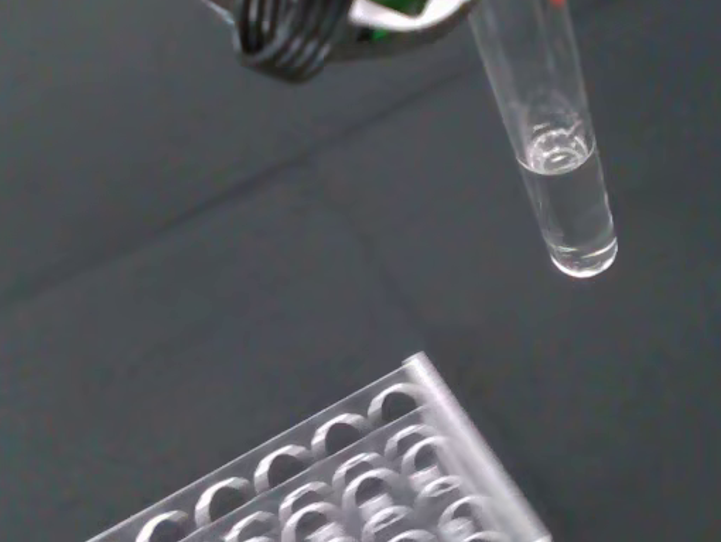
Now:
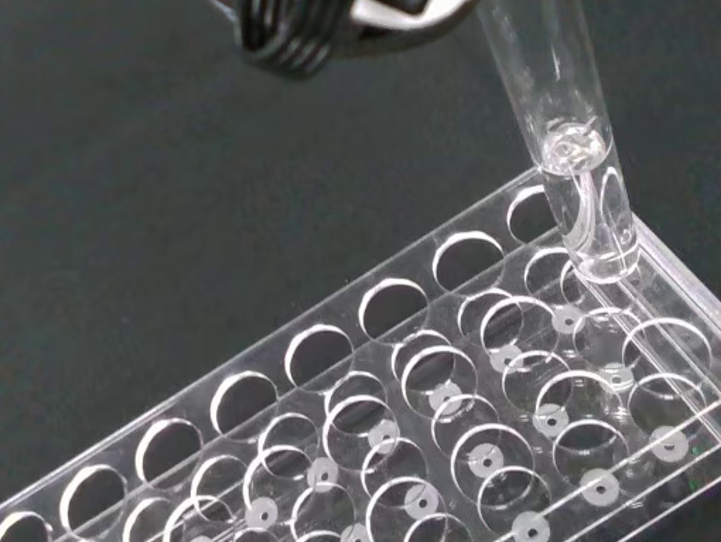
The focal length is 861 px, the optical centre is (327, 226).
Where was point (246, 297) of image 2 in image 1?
[172, 437]
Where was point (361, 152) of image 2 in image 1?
[279, 319]
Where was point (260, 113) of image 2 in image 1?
[199, 276]
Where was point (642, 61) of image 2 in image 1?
[501, 270]
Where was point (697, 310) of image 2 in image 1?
[496, 493]
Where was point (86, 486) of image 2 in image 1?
out of view
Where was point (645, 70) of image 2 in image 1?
[503, 277]
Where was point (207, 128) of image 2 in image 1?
[153, 284]
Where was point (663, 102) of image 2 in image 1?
[513, 306]
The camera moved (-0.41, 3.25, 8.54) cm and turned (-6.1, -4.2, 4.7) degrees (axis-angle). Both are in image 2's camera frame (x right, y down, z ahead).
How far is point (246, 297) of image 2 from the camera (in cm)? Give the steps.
Match in image 1: (172, 437)
Lens distortion: small
Corrected for the turn = (172, 437) rotated by (6.1, 4.2, -4.7) degrees = (252, 349)
Parallax in y = 349 - 297 = 52 px
Pixels from centre = 349 - 226 = 123 px
Depth = (focal length × move down - pixels from centre × move ahead) / parallax = (861 × 3.25 - 123 × 8.54) / 52 = (2798.25 - 1050.42) / 52 = 1747.83 / 52 = 33.6 cm
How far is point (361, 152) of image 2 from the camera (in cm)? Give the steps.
Match in image 1: (279, 319)
Lens distortion: small
Corrected for the turn = (279, 319) rotated by (6.1, 4.2, -4.7) degrees = (346, 228)
Parallax in y = 228 - 152 = 76 px
Pixels from centre = 228 - 226 = 2 px
Depth = (focal length × move down - pixels from centre × move ahead) / parallax = (861 × 3.25 - 2 × 8.54) / 76 = (2798.25 - 17.08) / 76 = 2781.17 / 76 = 36.6 cm
